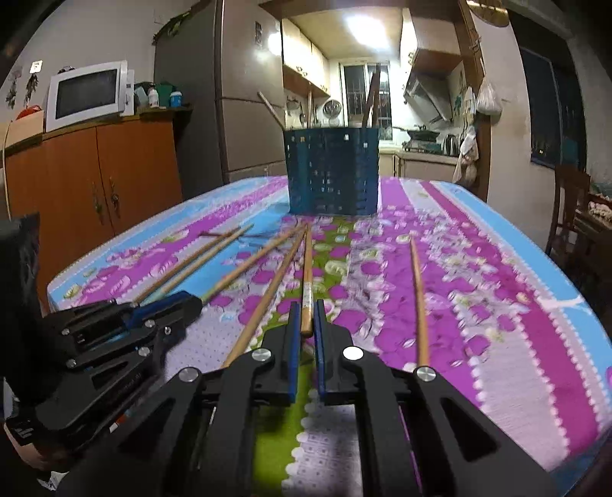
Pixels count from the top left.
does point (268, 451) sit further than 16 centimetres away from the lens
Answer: No.
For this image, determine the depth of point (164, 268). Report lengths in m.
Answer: ~0.244 metres.
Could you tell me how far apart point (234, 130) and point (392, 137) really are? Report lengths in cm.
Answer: ~303.5 centimetres.
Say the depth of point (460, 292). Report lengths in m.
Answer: ~0.169 metres.
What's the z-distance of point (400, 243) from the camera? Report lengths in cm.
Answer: ~26.1 centimetres.
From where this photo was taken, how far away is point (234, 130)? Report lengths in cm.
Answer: ~92.5 centimetres.
